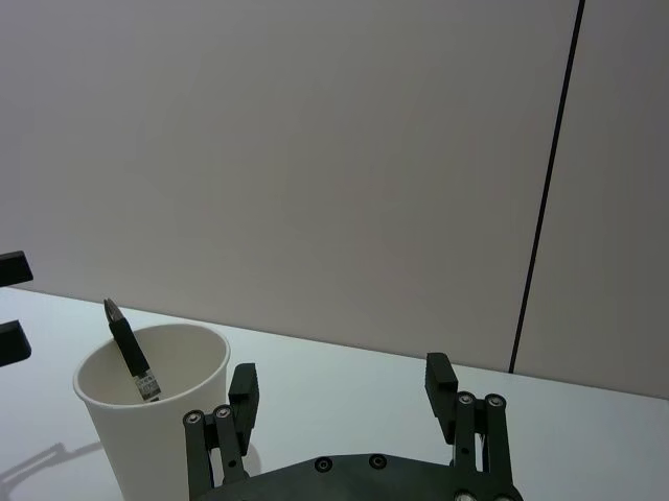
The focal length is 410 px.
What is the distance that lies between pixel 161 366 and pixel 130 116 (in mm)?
291

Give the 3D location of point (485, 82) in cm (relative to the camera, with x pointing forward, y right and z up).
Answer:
(34.3, 12.9, 14.1)

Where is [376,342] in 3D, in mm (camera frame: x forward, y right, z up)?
(464, 51, -104)

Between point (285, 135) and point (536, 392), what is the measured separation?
0.346 metres

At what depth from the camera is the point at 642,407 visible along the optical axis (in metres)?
0.368

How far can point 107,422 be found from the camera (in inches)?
8.80

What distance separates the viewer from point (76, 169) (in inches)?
19.08

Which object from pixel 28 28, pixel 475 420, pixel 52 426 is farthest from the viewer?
pixel 28 28

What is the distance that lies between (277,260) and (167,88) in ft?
0.695

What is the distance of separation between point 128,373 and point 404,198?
0.274 metres

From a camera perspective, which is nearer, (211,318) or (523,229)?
(523,229)

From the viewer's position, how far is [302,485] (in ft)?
0.349

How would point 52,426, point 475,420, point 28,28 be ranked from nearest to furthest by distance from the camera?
point 475,420
point 52,426
point 28,28

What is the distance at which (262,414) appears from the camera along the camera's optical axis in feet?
1.202

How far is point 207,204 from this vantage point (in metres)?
0.457

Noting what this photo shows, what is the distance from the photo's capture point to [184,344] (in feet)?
0.971

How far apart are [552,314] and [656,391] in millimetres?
126

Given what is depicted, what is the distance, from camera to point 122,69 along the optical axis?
42.4 centimetres

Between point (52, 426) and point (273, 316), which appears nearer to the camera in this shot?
point (52, 426)

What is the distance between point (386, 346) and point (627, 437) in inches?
8.96

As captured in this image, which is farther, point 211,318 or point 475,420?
point 211,318

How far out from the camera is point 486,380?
1.330ft

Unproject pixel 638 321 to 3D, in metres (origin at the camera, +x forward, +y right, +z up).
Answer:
(0.378, 0.284, -0.066)
